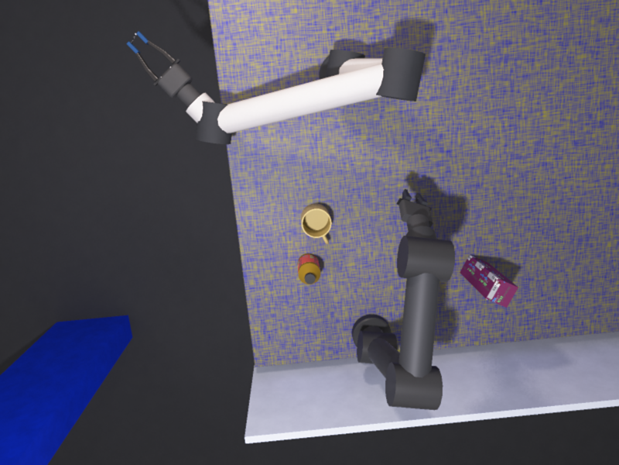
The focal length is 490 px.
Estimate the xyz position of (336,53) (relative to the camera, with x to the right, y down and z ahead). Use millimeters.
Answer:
(67, -452, 1243)

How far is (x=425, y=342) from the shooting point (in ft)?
3.470

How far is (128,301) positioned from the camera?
2507mm

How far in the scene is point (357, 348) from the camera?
1.507 metres

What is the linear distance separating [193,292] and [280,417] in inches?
49.16

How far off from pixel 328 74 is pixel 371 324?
763mm

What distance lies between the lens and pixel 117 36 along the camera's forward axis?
2.187m

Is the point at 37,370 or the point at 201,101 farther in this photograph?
the point at 37,370

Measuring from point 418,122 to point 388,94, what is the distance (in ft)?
1.264

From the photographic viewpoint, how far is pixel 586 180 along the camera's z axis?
1.491 metres

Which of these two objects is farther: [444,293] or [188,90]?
[444,293]

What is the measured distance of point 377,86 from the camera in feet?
3.576

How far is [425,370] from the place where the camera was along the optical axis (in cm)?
106.1

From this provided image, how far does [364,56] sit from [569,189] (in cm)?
76.4

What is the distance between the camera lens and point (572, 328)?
5.303 ft

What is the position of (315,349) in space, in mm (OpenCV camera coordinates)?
(19, 378, 1599)

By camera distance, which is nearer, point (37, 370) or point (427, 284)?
point (427, 284)
